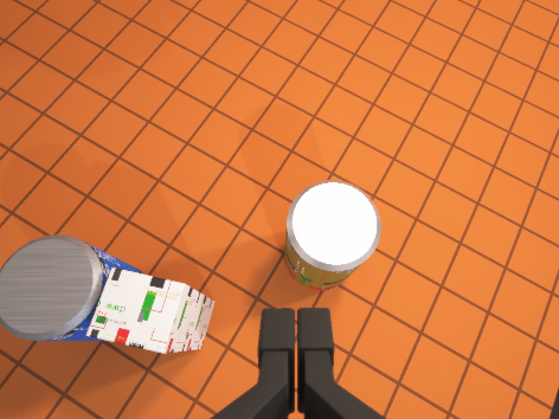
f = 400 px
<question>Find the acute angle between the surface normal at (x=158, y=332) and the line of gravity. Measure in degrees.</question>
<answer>0</answer>
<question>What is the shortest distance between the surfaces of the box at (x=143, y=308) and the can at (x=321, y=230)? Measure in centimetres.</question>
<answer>7.2</answer>
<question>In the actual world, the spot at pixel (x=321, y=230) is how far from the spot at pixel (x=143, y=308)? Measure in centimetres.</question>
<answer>12.2</answer>
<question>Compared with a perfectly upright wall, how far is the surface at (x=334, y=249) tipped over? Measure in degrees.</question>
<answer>90</answer>
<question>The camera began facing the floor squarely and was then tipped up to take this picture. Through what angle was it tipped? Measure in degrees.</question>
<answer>18</answer>
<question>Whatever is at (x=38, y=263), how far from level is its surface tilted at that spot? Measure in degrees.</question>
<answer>0</answer>
